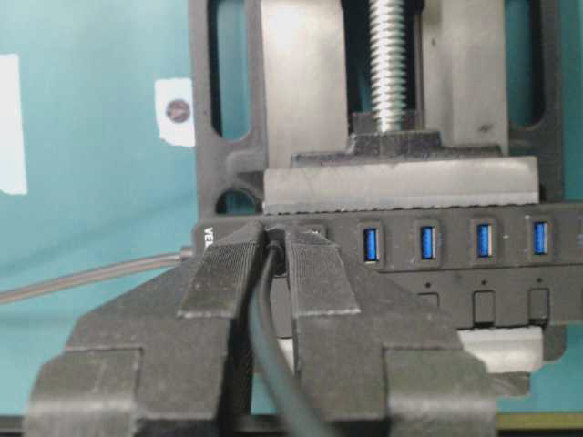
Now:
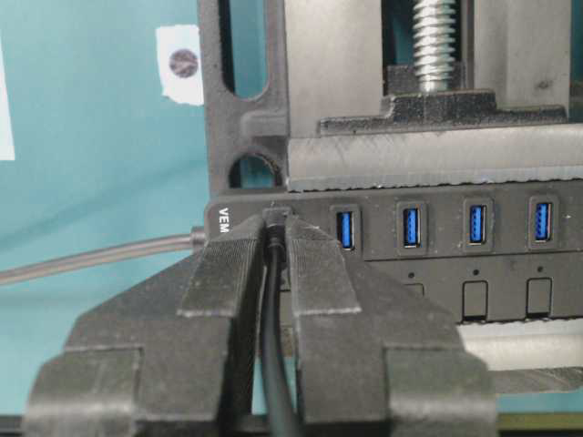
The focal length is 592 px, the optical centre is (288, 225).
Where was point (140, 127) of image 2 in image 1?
[138, 166]
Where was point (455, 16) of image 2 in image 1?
[406, 70]
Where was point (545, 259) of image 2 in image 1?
[487, 274]
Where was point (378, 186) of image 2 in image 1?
[341, 209]
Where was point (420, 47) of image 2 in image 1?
[377, 95]
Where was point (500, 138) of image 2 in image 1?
[444, 169]
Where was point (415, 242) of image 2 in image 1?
[374, 258]
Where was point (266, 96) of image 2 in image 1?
[249, 139]
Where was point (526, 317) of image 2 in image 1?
[474, 326]
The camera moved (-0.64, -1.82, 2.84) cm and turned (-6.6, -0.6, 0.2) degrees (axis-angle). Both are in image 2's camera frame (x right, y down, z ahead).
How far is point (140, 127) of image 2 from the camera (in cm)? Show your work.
Match in image 1: (138, 166)
Lens distortion: small
Corrected for the turn = (138, 166) rotated by (6.6, 0.6, -0.2) degrees = (142, 97)
Parallax in y = 97 - 127 = -30 px
Pixels from centre = 97 - 225 = -128 px
Depth = (focal length * move down - pixels from centre * move ahead) / parallax = (592 * (-1.82) - (-128) * 2.84) / (-30) = (-1077.44 - (-363.52)) / (-30) = -713.92 / (-30) = 23.8 cm
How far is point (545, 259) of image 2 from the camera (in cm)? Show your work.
Match in image 1: (487, 274)
Lens distortion: small
Corrected for the turn = (487, 274) rotated by (6.6, 0.6, -0.2) degrees = (493, 205)
Parallax in y = 205 - 259 = -54 px
Pixels from centre = 205 - 225 = -20 px
Depth = (focal length * move down - pixels from centre * move ahead) / parallax = (592 * (-1.82) - (-20) * 2.84) / (-54) = (-1077.44 - (-56.8)) / (-54) = -1020.64 / (-54) = 18.9 cm
